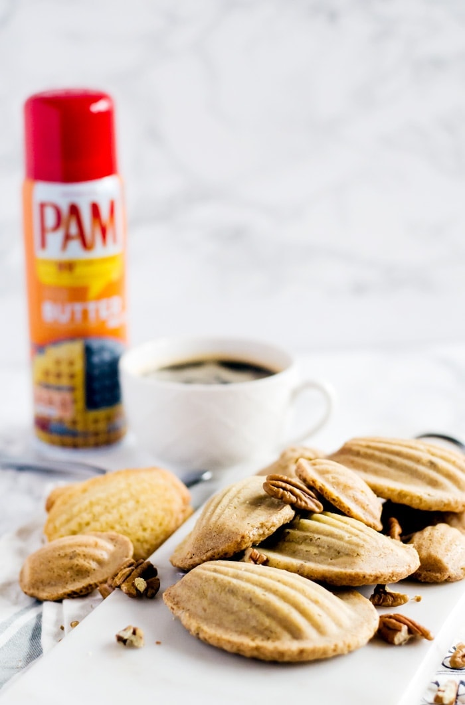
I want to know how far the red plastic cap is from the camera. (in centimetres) Along the camera's viewing axis, the red plastic cap is 68.3cm out.
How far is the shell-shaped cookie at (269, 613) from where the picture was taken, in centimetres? The distance from the camera to the shell-shaped cookie at (269, 613) is 49.9cm.
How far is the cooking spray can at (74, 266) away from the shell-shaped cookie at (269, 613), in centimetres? As the crow flies, the cooking spray can at (74, 266) to the shell-shaped cookie at (269, 613) is 27.2cm.
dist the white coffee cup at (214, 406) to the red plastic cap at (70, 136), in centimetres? The segment joining the white coffee cup at (214, 406) and the red plastic cap at (70, 136) has a length of 16.0cm.
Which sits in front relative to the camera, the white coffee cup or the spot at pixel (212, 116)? In the depth comparison of the white coffee cup and the spot at pixel (212, 116), the closer one is the white coffee cup.
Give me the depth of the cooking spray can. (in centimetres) From where the picture was taken, the cooking spray can is about 70.6cm away.
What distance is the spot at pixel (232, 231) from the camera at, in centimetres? As far as I can tell, the spot at pixel (232, 231) is 92.6cm from the camera.
